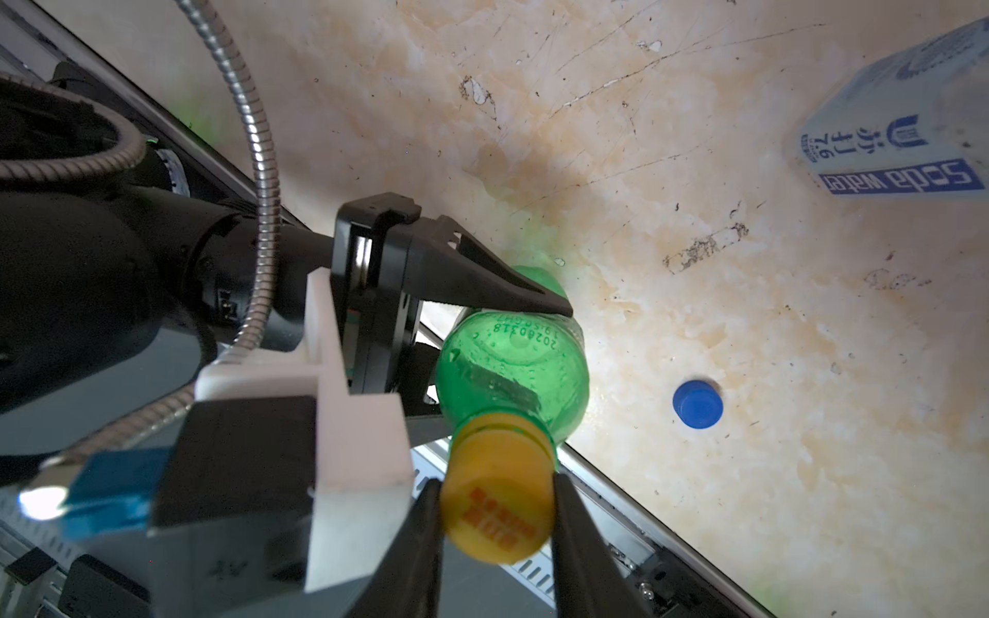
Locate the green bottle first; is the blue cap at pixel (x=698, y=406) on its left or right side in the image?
right
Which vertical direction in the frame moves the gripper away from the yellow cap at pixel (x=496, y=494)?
down
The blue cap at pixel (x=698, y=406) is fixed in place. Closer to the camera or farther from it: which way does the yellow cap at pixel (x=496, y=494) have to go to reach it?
farther
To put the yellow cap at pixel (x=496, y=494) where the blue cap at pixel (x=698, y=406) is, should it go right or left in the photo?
right
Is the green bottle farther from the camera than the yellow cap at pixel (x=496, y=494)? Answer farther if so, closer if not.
farther
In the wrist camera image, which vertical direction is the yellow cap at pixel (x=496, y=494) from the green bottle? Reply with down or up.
down
